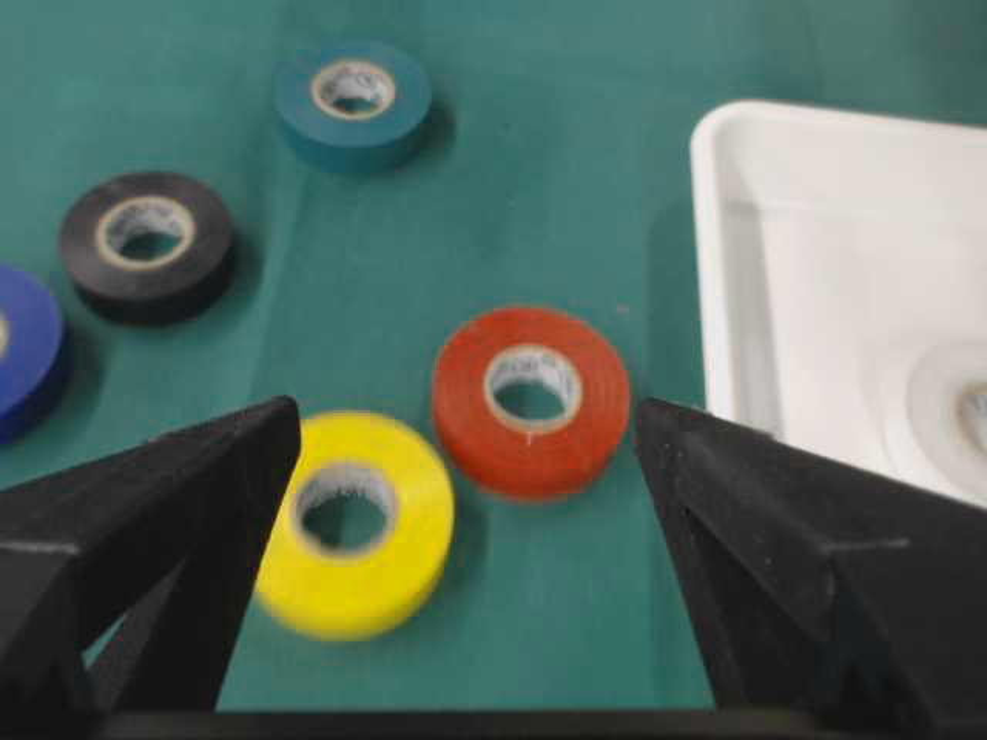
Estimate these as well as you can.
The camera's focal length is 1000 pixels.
* **the blue roll at x=355, y=100 or the red roll at x=522, y=458 in front:** The red roll
* **the yellow tape range from camera:** 31.2 cm
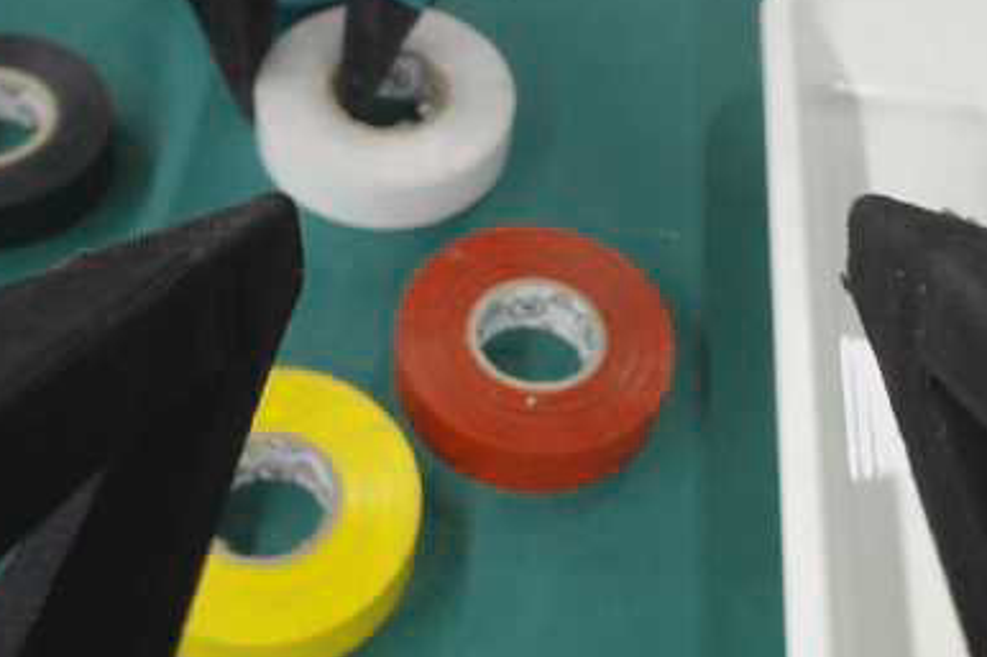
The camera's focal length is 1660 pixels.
* **the red roll range from camera:** 40.6 cm
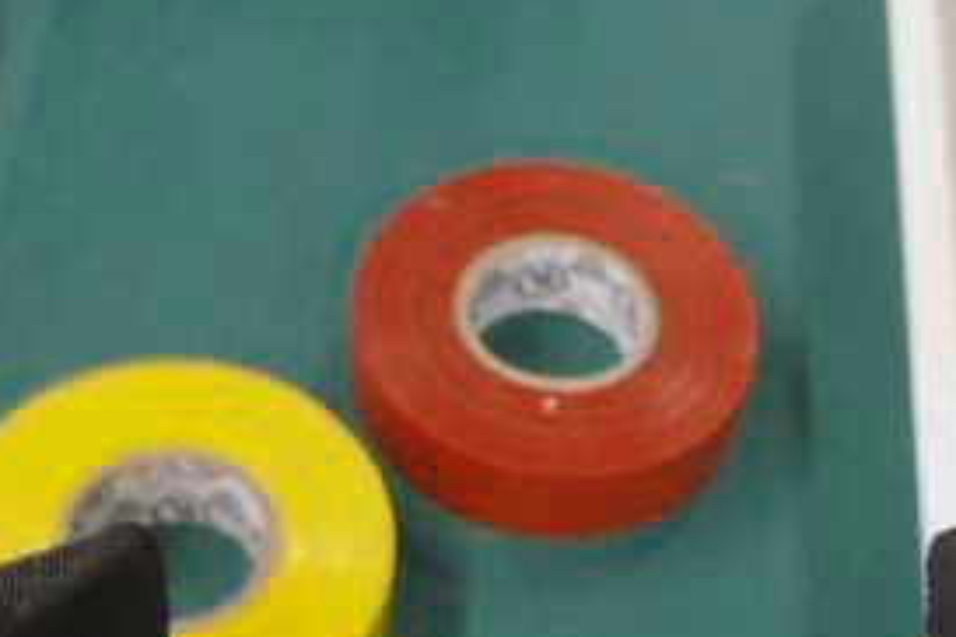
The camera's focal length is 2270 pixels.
* **the red roll at x=523, y=449 range from camera:** 38.0 cm
